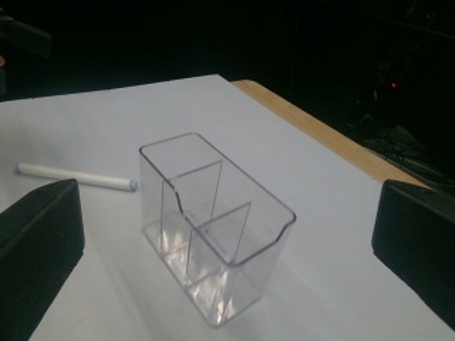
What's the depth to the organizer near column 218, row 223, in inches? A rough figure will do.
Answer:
10 inches
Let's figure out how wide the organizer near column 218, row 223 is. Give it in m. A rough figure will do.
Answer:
0.15 meters
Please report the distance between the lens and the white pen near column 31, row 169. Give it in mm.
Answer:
367 millimeters
